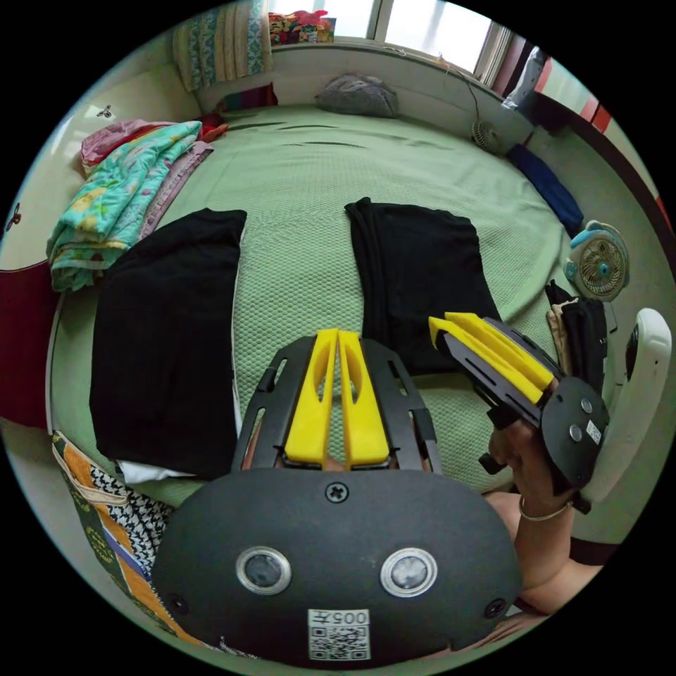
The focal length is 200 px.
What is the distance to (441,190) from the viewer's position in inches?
15.53

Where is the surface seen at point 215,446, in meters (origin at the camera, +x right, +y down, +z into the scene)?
(-0.159, 0.128, 0.199)

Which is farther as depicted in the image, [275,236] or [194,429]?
[275,236]

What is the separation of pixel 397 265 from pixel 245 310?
0.240 m

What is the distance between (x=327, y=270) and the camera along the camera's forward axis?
285mm

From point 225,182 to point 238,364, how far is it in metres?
0.485

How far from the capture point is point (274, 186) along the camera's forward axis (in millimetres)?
345

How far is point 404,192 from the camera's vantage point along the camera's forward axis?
36.9 centimetres

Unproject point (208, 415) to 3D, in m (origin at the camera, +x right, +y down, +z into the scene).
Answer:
(-0.166, 0.089, 0.203)

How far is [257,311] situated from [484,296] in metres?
0.382

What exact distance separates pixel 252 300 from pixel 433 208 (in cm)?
42.8

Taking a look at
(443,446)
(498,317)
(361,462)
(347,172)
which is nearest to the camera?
(361,462)

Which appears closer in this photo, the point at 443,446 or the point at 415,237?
the point at 443,446

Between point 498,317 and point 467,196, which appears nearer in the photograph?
point 498,317

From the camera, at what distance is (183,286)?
0.212 meters

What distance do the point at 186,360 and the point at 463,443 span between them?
40.7 centimetres

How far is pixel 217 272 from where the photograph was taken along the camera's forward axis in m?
0.229

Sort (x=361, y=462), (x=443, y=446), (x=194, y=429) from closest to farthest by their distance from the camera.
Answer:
(x=361, y=462) < (x=194, y=429) < (x=443, y=446)

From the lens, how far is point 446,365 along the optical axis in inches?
10.38

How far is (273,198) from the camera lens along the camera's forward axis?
33.0cm

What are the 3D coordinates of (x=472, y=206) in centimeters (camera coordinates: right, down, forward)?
(35.4, -37.4, 39.0)

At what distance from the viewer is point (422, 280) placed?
294 millimetres
